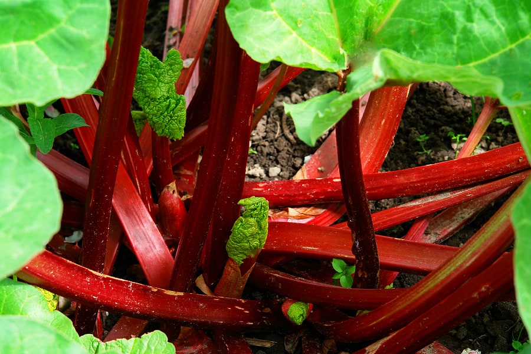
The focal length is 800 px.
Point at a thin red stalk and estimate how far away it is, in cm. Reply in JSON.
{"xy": [396, 180], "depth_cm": 82.6}
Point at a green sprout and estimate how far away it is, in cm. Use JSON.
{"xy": [161, 93], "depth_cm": 73.9}
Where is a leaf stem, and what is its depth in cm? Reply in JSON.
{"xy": [357, 199], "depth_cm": 67.8}
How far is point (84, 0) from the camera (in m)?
0.51
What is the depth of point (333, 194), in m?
0.83
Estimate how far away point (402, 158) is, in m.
0.97
